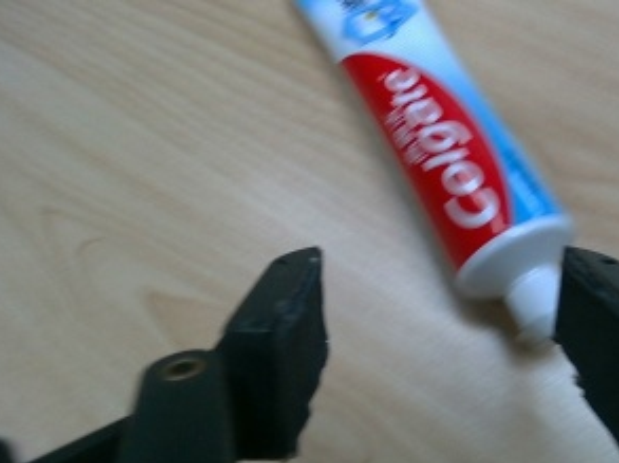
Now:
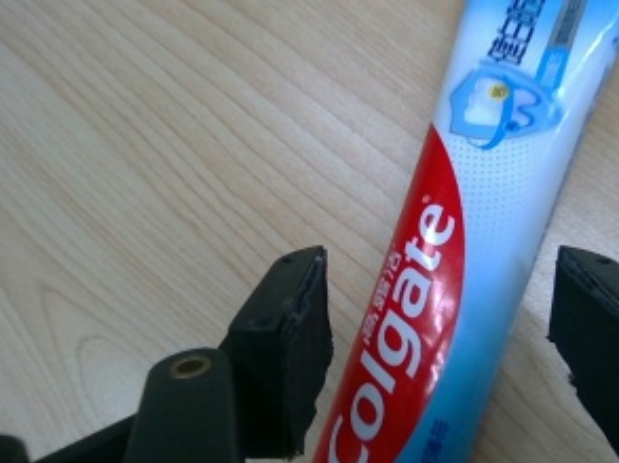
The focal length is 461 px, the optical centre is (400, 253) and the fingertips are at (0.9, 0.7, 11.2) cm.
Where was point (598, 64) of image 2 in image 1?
out of view
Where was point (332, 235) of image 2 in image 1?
[304, 136]
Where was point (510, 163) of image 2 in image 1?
[415, 31]
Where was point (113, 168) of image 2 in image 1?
[113, 117]
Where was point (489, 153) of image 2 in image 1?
[396, 36]
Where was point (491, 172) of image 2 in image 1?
[409, 39]
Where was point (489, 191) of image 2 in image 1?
[420, 46]
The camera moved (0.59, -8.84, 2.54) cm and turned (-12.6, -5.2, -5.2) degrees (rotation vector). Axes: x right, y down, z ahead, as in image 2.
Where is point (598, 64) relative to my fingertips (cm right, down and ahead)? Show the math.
In image 1: out of view, so can't triangulate
Depth ≈ 13.1 cm
Right of the camera = (x − centre x) × depth ÷ focal length = (598 − 400) × 13.1 ÷ 461 = 5.6 cm
Down from the camera = (y − centre y) × depth ÷ focal length = (64 − 253) × 13.1 ÷ 461 = -5.4 cm
Offset = (right, down, depth) − fingertips = (5.6, -5.4, 13.1) − (0.9, 0.7, 11.2) = (4.7, -6.1, 1.9) cm
Would closing now pinch that exact spot? no
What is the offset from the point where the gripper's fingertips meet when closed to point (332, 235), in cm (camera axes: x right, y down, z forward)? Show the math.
In image 1: (304, 136)
Lens distortion: small
Corrected for the turn = (304, 136) rotated by (12.6, 5.2, 5.2) degrees = (357, 15)
Shift in y = 15 − 235 = -220 px
Pixels from centre = 15 − 253 = -238 px
Depth = (focal length × move down − pixels from centre × move ahead) ÷ shift = (461 × (-8.84) − (-238) × 2.54) ÷ (-220) = (-4075.24 − (-604.52)) ÷ (-220) = -3470.72 ÷ (-220) = 15.8 cm
Right of the camera = (x − centre x) × depth ÷ focal length = (332 − 400) × 15.8 ÷ 461 = -2.3 cm
Down from the camera = (y − centre y) × depth ÷ focal length = (235 − 253) × 15.8 ÷ 461 = -0.6 cm
Offset = (right, down, depth) − fingertips = (-2.3, -0.6, 15.8) − (0.9, 0.7, 11.2) = (-3.2, -1.3, 4.6) cm
Would closing now pinch that exact spot? no
